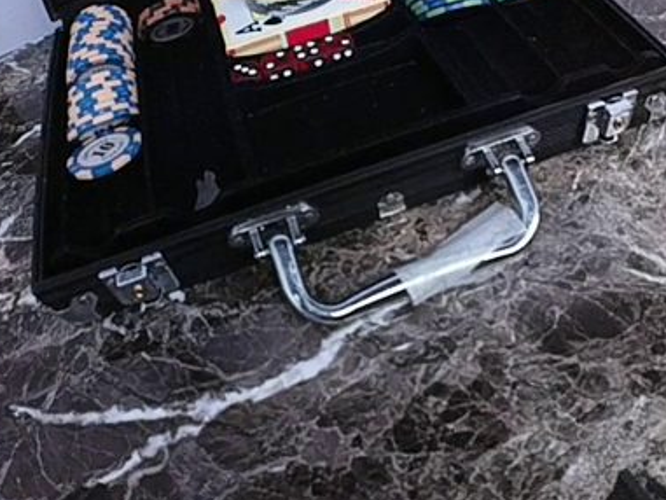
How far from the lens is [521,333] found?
0.211 meters

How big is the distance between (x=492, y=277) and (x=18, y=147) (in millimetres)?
279

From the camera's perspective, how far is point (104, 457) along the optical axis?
20.9 centimetres

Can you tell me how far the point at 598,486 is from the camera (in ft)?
0.571

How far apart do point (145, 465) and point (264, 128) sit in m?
0.155

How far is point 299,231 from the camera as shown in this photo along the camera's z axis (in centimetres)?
22.2

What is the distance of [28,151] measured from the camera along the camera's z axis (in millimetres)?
321

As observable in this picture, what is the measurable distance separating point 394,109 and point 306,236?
72 millimetres

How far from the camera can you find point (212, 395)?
0.714 ft

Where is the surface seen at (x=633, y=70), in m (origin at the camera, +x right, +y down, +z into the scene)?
(0.129, -0.075, 0.227)

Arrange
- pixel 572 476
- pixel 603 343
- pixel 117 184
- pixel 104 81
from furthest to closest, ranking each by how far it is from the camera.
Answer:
pixel 104 81
pixel 117 184
pixel 603 343
pixel 572 476

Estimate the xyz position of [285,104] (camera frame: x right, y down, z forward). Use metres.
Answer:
(-0.023, -0.069, 0.277)

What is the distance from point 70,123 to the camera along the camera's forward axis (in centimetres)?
27.1

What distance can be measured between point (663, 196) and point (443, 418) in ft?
0.444

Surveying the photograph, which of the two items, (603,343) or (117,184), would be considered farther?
(117,184)

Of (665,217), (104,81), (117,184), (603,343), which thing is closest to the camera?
(603,343)

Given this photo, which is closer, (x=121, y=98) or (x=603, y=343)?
(x=603, y=343)

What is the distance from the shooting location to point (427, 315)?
0.222 metres

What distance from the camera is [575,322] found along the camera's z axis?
20.9 cm

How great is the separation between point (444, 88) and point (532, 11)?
2.74 inches

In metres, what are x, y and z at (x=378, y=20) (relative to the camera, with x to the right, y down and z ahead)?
(0.023, -0.119, 0.296)

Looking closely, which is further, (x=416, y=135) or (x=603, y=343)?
(x=416, y=135)

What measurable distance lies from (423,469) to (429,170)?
0.112 meters
